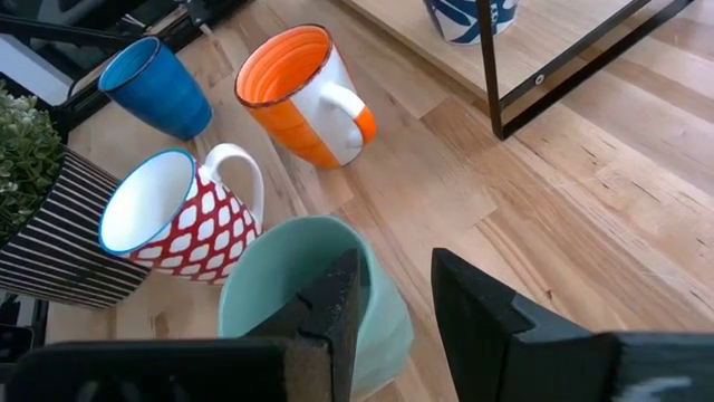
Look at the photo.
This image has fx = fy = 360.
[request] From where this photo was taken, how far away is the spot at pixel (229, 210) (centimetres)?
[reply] 26.9
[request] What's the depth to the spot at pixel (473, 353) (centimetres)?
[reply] 7.4
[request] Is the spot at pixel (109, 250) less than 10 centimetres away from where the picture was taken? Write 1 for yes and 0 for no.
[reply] 0
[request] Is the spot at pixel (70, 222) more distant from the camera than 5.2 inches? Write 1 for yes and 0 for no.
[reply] 1
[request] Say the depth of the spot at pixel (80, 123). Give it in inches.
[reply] 24.9
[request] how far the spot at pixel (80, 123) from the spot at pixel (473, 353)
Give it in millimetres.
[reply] 786
